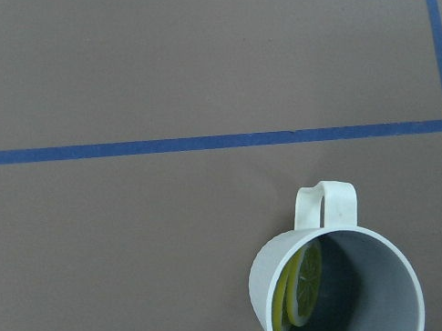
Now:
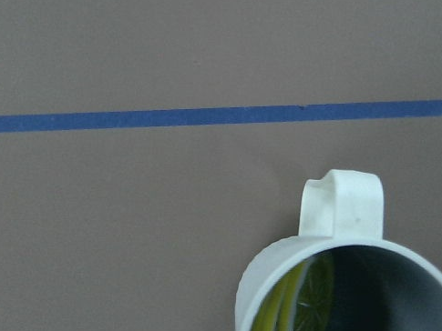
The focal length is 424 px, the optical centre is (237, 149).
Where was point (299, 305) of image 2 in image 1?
[299, 278]
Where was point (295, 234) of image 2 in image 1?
[292, 228]
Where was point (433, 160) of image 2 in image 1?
[390, 168]
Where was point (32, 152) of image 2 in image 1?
[83, 175]
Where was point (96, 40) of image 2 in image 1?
[129, 84]
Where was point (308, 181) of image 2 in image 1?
[301, 189]
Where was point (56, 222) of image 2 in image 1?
[106, 229]
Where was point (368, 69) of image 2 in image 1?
[339, 101]
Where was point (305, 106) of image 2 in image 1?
[294, 131]
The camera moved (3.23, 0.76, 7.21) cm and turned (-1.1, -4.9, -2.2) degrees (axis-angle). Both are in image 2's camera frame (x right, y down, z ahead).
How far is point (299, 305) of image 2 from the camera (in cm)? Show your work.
Match in image 1: (299, 278)
Lens distortion: small
With the camera's turn undone = (299, 278) rotated by (1.1, 4.9, 2.2) degrees = (331, 274)
Shift in x = 331 - 299 = 32 px
Pixels from centre = 331 - 237 = 94 px
Depth = (focal length * move right - pixels from centre * move ahead) / shift = (424 * 3.23 - 94 * 7.21) / 32 = (1369.52 - 677.74) / 32 = 691.78 / 32 = 21.6 cm
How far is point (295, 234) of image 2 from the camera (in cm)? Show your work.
Match in image 1: (292, 228)
Lens distortion: small
With the camera's turn undone = (292, 228) rotated by (1.1, 4.9, 2.2) degrees = (326, 223)
Shift in x = 326 - 295 = 31 px
Pixels from centre = 326 - 237 = 89 px
Depth = (focal length * move right - pixels from centre * move ahead) / shift = (424 * 3.23 - 89 * 7.21) / 31 = (1369.52 - 641.69) / 31 = 727.83 / 31 = 23.5 cm
